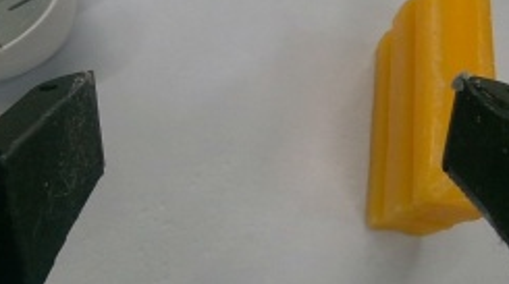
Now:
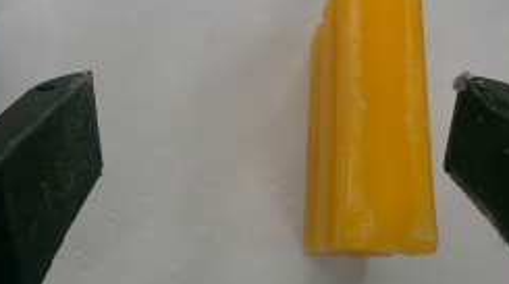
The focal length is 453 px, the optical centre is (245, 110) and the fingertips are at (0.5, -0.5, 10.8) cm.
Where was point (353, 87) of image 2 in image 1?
[434, 69]
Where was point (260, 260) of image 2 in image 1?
[325, 230]
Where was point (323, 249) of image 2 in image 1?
[396, 211]
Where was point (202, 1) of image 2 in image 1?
[281, 5]
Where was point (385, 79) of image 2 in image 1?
[461, 66]
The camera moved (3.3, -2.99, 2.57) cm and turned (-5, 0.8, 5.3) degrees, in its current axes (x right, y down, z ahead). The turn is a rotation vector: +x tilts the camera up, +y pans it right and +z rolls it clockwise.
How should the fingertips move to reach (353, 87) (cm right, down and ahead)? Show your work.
Match in image 1: (434, 69)
Lens distortion: small
With the camera's turn undone = (434, 69) rotated by (5, -0.8, -5.3) degrees = (423, 12)
Parallax in y = 12 − 87 = -75 px
Pixels from centre = 12 − 110 = -98 px
Depth = (focal length × move down − pixels from centre × move ahead) ÷ parallax = (453 × (-2.99) − (-98) × 2.57) ÷ (-75) = (-1354.47 − (-251.86)) ÷ (-75) = -1102.61 ÷ (-75) = 14.7 cm
Right of the camera = (x − centre x) × depth ÷ focal length = (353 − 245) × 14.7 ÷ 453 = 3.5 cm
Down from the camera = (y − centre y) × depth ÷ focal length = (87 − 110) × 14.7 ÷ 453 = -0.7 cm
Offset = (right, down, depth) − fingertips = (3.5, -0.7, 14.7) − (0.5, -0.5, 10.8) = (3.0, -0.2, 3.9) cm
Between the fingers? no
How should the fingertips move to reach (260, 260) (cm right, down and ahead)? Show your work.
Match in image 1: (325, 230)
Lens distortion: small
With the camera's turn undone = (325, 230) rotated by (5, -0.8, -5.3) degrees = (326, 181)
Parallax in y = 181 − 260 = -79 px
Pixels from centre = 181 − 110 = 71 px
Depth = (focal length × move down − pixels from centre × move ahead) ÷ parallax = (453 × (-2.99) − 71 × 2.57) ÷ (-79) = (-1354.47 − 182.47) ÷ (-79) = -1536.94 ÷ (-79) = 19.5 cm
Right of the camera = (x − centre x) × depth ÷ focal length = (260 − 245) × 19.5 ÷ 453 = 0.6 cm
Down from the camera = (y − centre y) × depth ÷ focal length = (260 − 110) × 19.5 ÷ 453 = 6.5 cm
Offset = (right, down, depth) − fingertips = (0.6, 6.5, 19.5) − (0.5, -0.5, 10.8) = (0.1, 7.0, 8.7) cm
Between the fingers? no
